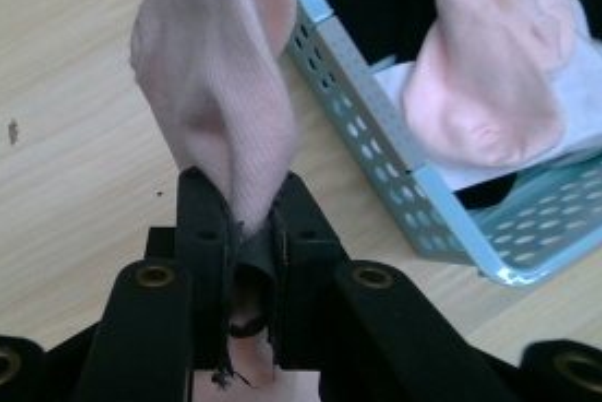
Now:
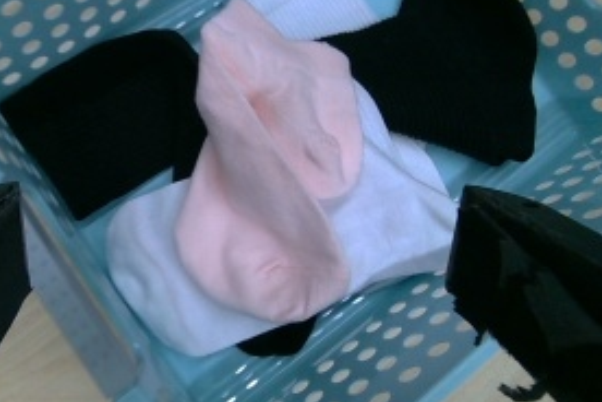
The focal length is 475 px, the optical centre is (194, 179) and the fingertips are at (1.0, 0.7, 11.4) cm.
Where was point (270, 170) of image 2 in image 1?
[500, 43]
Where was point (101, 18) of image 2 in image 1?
out of view
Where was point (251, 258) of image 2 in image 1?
[467, 123]
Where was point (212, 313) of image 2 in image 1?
[436, 160]
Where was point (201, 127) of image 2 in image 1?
[431, 17]
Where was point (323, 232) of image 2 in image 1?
[544, 93]
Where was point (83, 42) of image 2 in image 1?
out of view
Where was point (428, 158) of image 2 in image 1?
out of view
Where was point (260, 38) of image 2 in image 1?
out of view
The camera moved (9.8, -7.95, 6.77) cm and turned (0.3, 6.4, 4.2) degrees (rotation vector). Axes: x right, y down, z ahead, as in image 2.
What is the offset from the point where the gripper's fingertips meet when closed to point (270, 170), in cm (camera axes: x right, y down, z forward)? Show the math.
In image 1: (500, 43)
Lens distortion: small
Corrected for the turn = (500, 43) rotated by (-0.3, -6.4, -4.2) degrees = (420, 35)
Disparity in x = 420 − 270 = 150 px
Pixels from centre = 420 − 194 = 226 px
Depth = (focal length × move right − pixels from centre × move ahead) / disparity = (475 × 9.8 − 226 × 6.77) / 150 = (4655 − 1530.02) / 150 = 3124.98 / 150 = 20.8 cm
Right of the camera = (x − centre x) × depth / focal length = (270 − 194) × 20.8 / 475 = 3.3 cm
Down from the camera = (y − centre y) × depth / focal length = (170 − 179) × 20.8 / 475 = -0.4 cm
From the fingertips = (right, down, depth) − fingertips = (3.3, -0.4, 20.8) − (1.0, 0.7, 11.4) = (2.3, -1.1, 9.4) cm
Between the fingers? no
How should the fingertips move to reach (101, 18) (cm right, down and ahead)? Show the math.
In image 1: out of view, so can't triangulate
Depth by eye ≈ 22.7 cm
Right of the camera = (x − centre x) × depth / focal length = (101 − 194) × 22.7 / 475 = -4.4 cm
Down from the camera = (y − centre y) × depth / focal length = (18 − 179) × 22.7 / 475 = -7.7 cm
From the fingertips = (right, down, depth) − fingertips = (-4.4, -7.7, 22.7) − (1.0, 0.7, 11.4) = (-5.4, -8.4, 11.3) cm
Between the fingers? no
